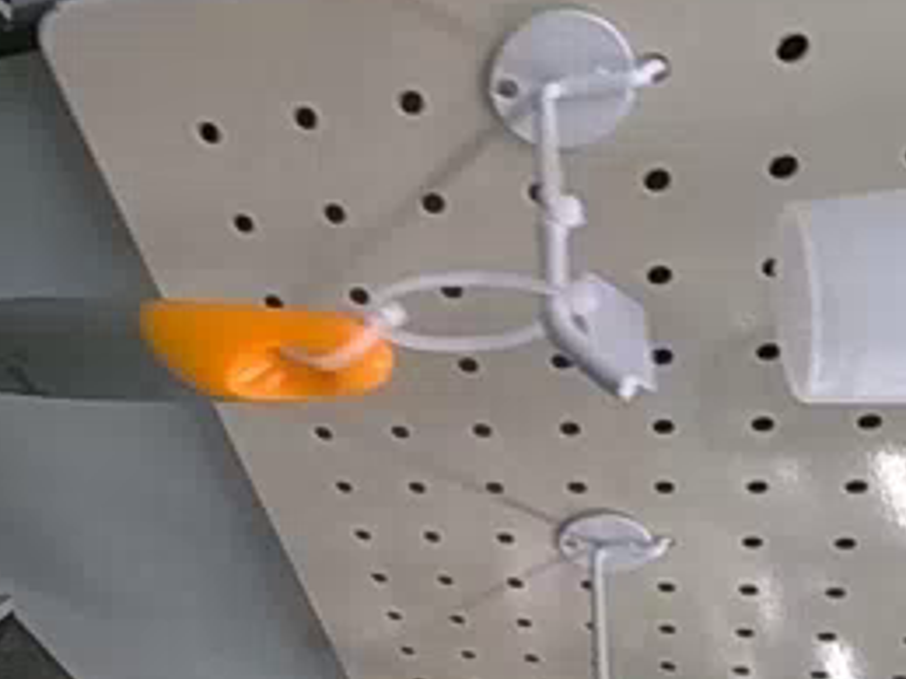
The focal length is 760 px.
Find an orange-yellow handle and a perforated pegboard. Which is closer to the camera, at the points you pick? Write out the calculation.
Orange-yellow handle: at (222, 341), depth ≈ 12.9 cm
Perforated pegboard: at (886, 26), depth ≈ 15.9 cm
Compare the depths: 12.9 < 15.9
Closer: orange-yellow handle
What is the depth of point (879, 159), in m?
0.176
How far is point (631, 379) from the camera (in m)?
0.103
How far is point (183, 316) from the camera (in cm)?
13.2
